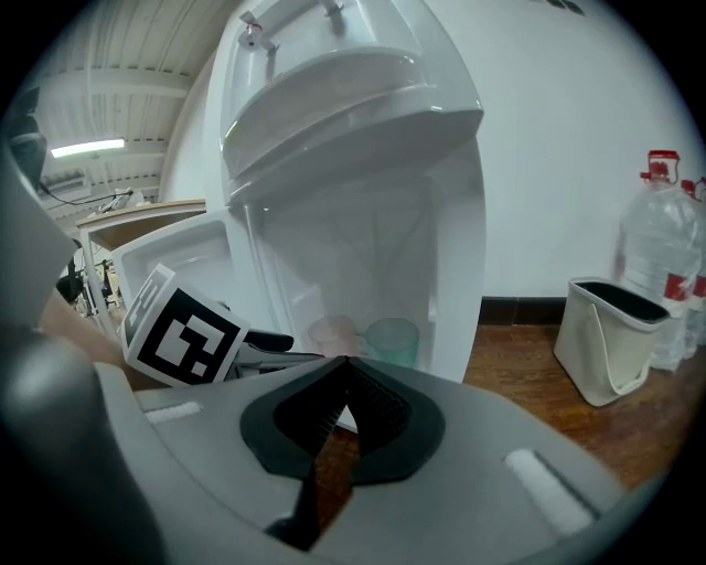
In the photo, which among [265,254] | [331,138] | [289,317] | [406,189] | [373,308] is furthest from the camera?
[373,308]

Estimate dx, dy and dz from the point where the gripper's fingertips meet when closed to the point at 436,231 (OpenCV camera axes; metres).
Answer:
(0.081, -0.094, 0.027)

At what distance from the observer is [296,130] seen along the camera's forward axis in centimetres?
10.6

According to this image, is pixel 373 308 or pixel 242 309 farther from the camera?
pixel 373 308

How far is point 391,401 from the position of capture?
2.45 inches

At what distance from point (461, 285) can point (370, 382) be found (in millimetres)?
116

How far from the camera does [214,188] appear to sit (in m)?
0.570

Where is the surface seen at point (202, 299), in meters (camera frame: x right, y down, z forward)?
(-0.095, 0.014, 0.085)

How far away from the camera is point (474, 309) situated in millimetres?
133

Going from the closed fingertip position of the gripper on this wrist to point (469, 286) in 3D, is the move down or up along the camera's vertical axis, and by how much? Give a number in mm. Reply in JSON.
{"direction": "up", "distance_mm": 45}

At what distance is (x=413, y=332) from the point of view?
229mm

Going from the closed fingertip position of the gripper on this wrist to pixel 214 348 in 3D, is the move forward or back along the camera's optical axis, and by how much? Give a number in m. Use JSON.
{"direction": "back", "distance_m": 0.020}

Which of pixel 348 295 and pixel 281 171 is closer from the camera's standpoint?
pixel 281 171

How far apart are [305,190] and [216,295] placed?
0.249 m

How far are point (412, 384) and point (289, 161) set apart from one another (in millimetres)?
183

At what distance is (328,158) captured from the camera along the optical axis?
0.129 m

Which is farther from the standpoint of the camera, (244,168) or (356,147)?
(244,168)

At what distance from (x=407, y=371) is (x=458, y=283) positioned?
0.097 meters

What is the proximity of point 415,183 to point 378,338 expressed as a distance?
0.204m

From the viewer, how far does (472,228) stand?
0.116m

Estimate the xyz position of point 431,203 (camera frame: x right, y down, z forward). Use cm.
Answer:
(6.8, -6.3, 12.7)

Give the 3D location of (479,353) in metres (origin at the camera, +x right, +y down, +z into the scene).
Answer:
(0.339, 0.202, 0.357)

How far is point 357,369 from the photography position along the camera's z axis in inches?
3.54

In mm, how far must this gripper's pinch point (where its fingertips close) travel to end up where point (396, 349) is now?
132

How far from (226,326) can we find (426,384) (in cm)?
12.4

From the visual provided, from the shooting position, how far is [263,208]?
220 millimetres

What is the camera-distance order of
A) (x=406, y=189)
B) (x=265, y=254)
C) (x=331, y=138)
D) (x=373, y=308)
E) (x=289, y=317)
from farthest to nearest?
(x=373, y=308)
(x=289, y=317)
(x=265, y=254)
(x=406, y=189)
(x=331, y=138)
